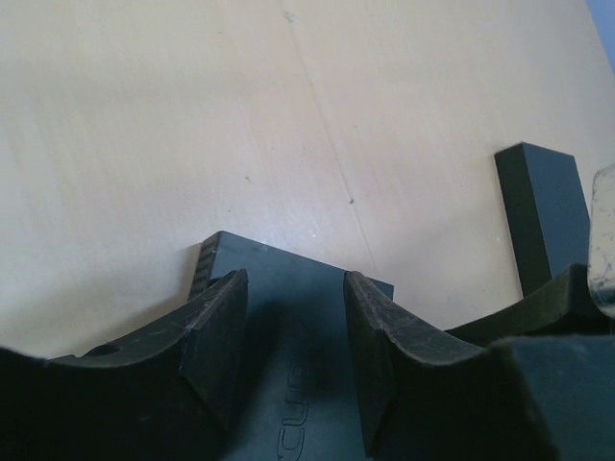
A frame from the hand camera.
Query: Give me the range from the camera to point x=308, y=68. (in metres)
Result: 0.229 m.
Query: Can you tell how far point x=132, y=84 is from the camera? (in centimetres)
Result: 16.9 cm.
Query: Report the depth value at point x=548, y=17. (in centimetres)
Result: 46.7 cm.
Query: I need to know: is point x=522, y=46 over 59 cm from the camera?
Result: No.
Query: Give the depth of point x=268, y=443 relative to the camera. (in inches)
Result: 5.6 in.
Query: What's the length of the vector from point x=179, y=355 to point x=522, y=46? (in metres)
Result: 0.479 m.
